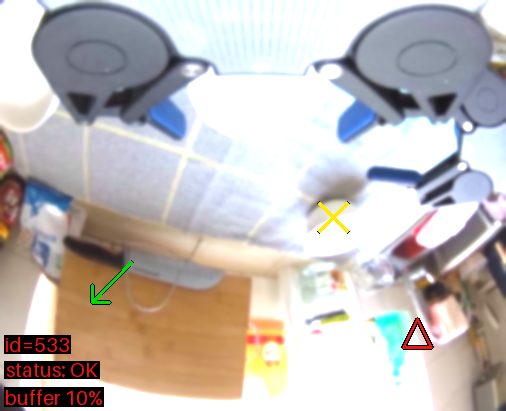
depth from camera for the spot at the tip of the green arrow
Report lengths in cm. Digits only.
28.7
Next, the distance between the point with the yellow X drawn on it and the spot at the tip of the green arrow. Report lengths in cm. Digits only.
41.2
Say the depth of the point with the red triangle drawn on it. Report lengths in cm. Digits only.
60.0
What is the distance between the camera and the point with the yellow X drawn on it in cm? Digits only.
31.8
